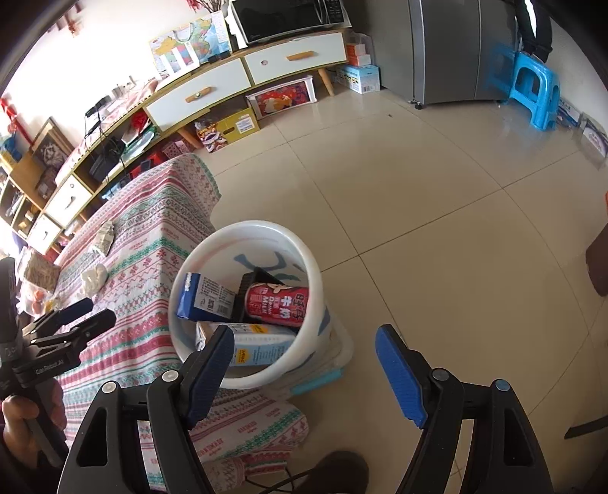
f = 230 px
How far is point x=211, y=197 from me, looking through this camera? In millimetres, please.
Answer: 571
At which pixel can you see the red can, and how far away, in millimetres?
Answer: x=277, y=302, 275 millimeters
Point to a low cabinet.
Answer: x=228, y=87
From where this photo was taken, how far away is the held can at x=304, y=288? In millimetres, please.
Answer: Not in this picture
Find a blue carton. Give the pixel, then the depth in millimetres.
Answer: x=207, y=296, 268 millimeters
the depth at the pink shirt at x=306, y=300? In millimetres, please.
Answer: Not in this picture
